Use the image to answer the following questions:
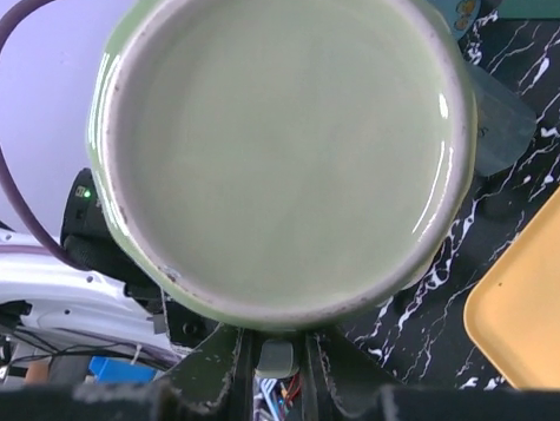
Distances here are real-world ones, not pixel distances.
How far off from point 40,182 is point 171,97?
2.304 ft

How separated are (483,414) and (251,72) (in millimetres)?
74

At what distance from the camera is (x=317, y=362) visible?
0.286ft

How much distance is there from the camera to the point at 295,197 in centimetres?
9.3

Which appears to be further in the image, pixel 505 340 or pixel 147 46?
pixel 505 340

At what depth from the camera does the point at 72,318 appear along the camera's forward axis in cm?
46.4

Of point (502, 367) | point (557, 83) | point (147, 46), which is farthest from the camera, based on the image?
point (557, 83)

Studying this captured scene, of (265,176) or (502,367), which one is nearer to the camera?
(265,176)

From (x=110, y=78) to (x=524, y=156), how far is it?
0.440m

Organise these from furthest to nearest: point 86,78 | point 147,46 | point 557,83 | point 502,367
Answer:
1. point 86,78
2. point 557,83
3. point 502,367
4. point 147,46

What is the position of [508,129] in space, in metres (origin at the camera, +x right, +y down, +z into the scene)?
(0.211, -0.075, 0.428)

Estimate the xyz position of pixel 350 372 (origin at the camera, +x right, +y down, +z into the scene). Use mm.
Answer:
(13, 29, 81)

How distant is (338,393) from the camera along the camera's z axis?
0.070m

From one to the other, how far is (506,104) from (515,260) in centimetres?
14.2

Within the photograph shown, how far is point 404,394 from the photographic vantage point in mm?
33

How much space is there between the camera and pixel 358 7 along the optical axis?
0.088 metres

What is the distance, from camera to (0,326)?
0.442 metres

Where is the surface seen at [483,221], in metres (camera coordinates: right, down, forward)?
(0.200, 0.011, 0.450)

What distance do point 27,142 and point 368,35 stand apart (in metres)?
0.709

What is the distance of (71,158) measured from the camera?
70.8cm

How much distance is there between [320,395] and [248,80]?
0.059 m

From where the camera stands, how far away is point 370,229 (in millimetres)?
95
